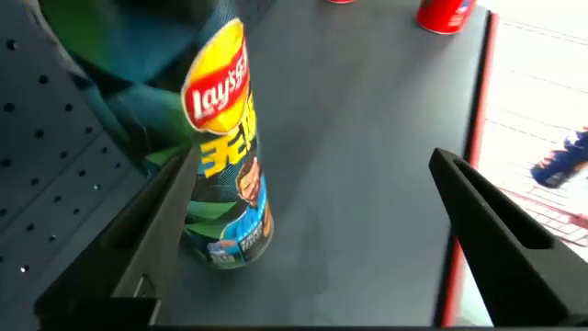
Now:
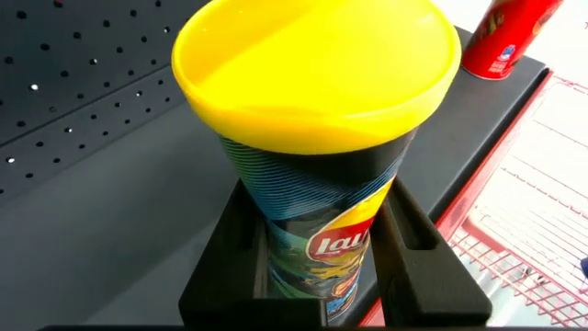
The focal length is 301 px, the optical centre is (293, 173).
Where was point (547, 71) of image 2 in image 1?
[489, 13]
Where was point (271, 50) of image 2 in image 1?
out of view
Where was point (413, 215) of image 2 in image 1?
on the gripper
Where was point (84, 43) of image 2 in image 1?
[20, 115]
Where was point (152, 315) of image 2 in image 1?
out of view
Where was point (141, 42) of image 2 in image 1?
hidden
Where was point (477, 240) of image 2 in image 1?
hidden
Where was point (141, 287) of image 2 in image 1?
out of view
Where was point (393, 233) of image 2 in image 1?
on the gripper
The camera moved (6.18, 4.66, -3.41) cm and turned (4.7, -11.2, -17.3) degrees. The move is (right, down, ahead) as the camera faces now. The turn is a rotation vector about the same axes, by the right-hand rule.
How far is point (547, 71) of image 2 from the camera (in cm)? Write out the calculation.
Same point in image 1: (489, 13)
Lens distortion: small
Corrected for the turn = (489, 13) rotated by (-4.7, 11.2, 17.3) degrees = (621, 101)
Disparity in x = 621 − 547 = 74 px
Pixels from centre = 621 − 293 = 328 px
Depth = (focal length × move right − pixels from centre × move ahead) ÷ disparity = (301 × 6.18 − 328 × (-3.41)) ÷ 74 = (1860.18 − (-1118.48)) ÷ 74 = 2978.66 ÷ 74 = 40.3 cm
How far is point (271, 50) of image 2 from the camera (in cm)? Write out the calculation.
Same point in image 1: out of view, so can't triangulate
Depth by eye ≈ 6.0 cm
